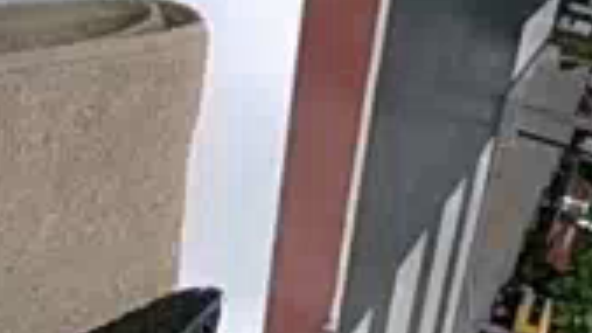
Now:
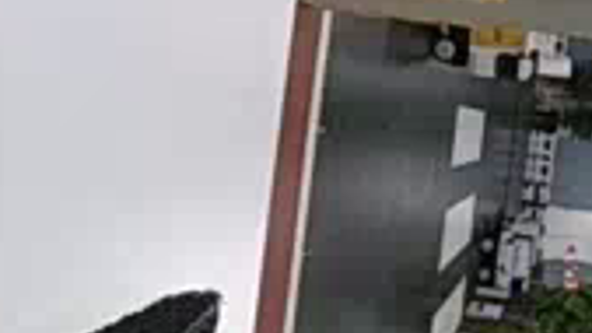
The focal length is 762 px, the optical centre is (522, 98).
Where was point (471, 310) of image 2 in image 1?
[562, 23]
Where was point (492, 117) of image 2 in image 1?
out of view
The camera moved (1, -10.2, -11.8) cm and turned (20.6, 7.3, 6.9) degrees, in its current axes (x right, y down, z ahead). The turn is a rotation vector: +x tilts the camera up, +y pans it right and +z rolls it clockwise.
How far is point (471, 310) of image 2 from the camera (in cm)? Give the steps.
Same point in image 1: (562, 23)
Lens distortion: small
Without the rotation = (562, 23) rotated by (-20.6, -7.3, -6.9) degrees = (471, 303)
Disparity in y = 303 - 310 = -7 px, too small to triangulate
Depth by eye ≈ 895.1 cm
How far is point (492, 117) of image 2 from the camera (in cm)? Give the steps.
Same point in image 1: out of view, so can't triangulate
Depth by eye ≈ 906.9 cm
